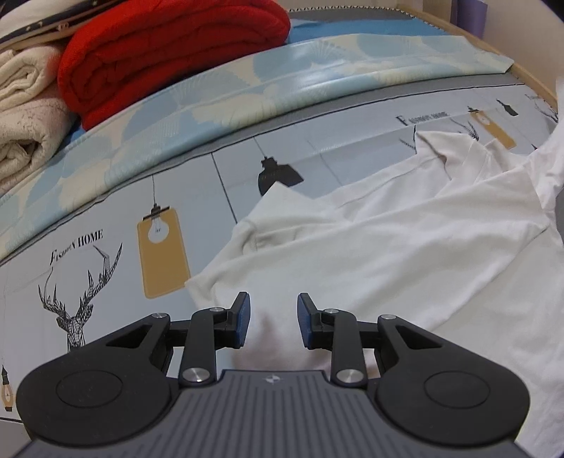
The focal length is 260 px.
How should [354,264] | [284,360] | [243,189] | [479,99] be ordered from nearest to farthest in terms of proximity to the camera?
1. [284,360]
2. [354,264]
3. [243,189]
4. [479,99]

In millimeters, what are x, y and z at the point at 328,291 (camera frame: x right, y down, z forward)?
(49, 52, 239)

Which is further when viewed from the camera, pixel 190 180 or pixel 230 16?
pixel 230 16

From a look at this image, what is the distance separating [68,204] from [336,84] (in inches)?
20.74

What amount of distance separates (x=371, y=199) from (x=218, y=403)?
0.292m

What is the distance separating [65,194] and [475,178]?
68.9 centimetres

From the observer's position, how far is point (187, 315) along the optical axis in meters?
0.252

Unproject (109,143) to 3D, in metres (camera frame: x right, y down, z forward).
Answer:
(-0.341, -0.188, 0.436)

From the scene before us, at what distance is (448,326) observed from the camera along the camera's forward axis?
0.205m

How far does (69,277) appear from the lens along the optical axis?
289mm

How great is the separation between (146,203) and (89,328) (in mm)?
189

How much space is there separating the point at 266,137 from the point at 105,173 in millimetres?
280

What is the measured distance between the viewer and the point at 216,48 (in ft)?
1.593

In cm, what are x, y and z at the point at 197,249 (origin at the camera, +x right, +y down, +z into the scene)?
(-8.9, 1.5, 29.1)

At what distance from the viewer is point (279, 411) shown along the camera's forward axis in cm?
4.9

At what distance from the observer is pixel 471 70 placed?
1.534 feet

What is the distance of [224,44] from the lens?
48.4cm

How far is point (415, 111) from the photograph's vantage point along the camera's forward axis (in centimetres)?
38.4

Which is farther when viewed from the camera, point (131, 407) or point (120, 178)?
point (120, 178)

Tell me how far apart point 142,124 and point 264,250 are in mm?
393

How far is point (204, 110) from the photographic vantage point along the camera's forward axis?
42.2 cm

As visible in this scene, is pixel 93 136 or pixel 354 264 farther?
pixel 93 136

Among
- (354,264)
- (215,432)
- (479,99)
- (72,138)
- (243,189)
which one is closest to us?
(215,432)
